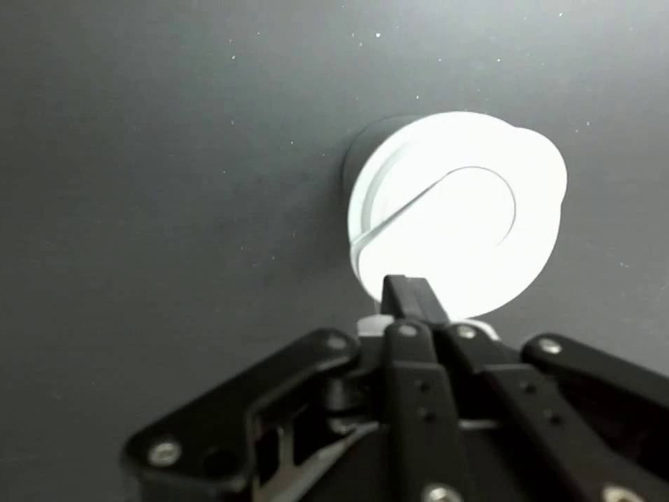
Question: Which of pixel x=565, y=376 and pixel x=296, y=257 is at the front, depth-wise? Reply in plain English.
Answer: Pixel x=565, y=376.

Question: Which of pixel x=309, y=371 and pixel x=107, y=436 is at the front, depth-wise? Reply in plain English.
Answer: Pixel x=309, y=371.

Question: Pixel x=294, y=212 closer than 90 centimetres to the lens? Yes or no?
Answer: yes

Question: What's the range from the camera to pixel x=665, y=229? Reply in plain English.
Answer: 45.6 centimetres or so.

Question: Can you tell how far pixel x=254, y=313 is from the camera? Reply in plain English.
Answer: Roughly 47.9 centimetres.

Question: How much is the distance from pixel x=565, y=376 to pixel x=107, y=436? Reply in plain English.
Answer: 51.4 centimetres

